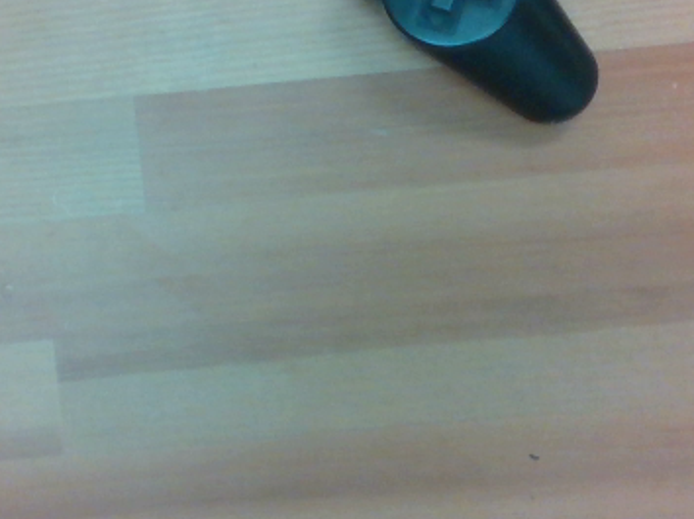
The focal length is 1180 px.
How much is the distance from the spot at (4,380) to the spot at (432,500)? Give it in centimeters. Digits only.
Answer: 14.0
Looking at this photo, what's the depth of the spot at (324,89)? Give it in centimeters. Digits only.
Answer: 37.5
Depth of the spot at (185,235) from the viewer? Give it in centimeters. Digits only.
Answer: 37.3
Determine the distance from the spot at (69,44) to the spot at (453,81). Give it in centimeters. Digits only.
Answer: 12.2
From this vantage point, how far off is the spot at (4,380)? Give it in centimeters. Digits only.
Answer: 37.1
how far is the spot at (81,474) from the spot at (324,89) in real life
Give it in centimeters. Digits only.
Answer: 14.5
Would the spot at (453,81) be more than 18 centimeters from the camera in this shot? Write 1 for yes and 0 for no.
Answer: 1
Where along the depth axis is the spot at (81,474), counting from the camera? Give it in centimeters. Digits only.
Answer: 37.5
